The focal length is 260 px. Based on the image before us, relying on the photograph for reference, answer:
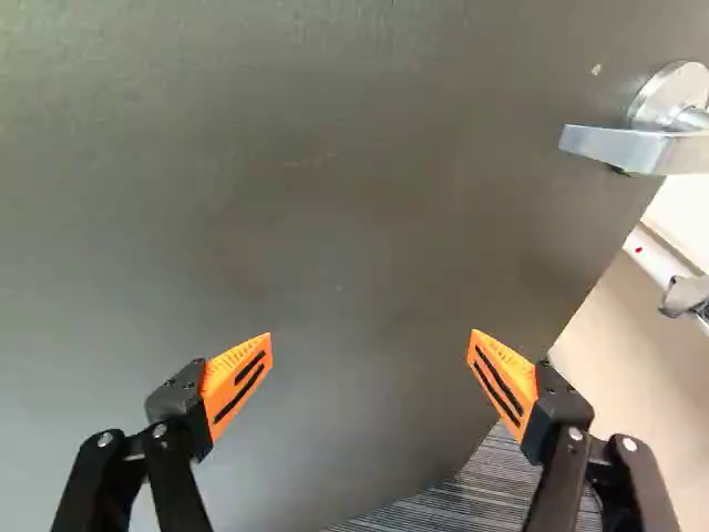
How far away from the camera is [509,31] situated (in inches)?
5.46

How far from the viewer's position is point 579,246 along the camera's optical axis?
257 mm

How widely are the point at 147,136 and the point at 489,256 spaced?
0.242 meters

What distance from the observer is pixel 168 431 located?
99 mm

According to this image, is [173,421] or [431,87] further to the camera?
[431,87]

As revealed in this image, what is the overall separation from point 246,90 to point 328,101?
0.127 feet

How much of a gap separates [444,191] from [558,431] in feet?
0.478

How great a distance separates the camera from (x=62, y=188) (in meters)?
0.122

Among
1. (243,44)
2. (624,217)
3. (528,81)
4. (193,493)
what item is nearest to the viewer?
(193,493)

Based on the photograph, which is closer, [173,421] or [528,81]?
[173,421]

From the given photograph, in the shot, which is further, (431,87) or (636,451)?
(431,87)

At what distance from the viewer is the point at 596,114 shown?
0.180 metres

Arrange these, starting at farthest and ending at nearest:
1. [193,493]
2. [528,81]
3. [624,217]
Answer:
1. [624,217]
2. [528,81]
3. [193,493]

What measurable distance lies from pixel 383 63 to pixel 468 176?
0.087 metres

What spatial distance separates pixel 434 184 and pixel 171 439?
0.189 metres

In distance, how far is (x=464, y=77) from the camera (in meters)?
0.145

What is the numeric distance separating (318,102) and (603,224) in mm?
279

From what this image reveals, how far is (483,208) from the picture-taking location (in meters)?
0.199

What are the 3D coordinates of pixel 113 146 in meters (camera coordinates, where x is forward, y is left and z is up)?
(0.120, 0.117, 0.060)

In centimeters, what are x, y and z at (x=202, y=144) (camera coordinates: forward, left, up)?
(12.9, 8.0, 6.5)

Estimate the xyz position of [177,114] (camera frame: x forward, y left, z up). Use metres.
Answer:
(0.121, 0.087, 0.075)

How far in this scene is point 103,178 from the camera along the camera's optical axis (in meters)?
0.125

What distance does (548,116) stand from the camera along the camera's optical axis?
0.565 ft
